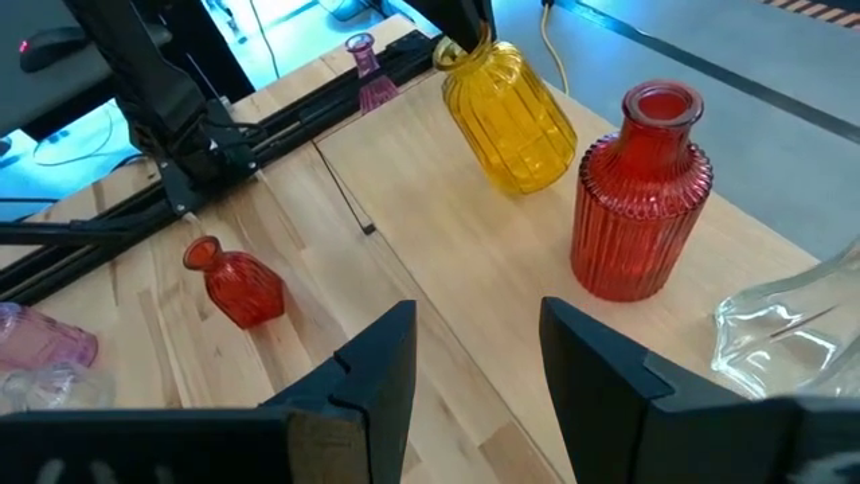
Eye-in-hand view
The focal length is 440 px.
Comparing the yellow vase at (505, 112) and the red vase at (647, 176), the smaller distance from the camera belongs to the red vase.
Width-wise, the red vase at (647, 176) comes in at 5.8 centimetres.
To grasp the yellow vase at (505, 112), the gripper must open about 5.7 centimetres.
